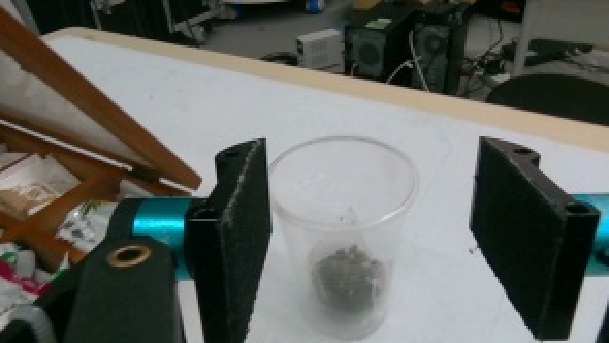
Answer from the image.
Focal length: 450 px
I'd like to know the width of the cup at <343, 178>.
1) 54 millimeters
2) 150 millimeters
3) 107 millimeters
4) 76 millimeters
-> 1
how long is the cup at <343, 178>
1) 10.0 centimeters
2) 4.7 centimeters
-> 1
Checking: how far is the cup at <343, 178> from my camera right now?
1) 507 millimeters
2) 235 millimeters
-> 2
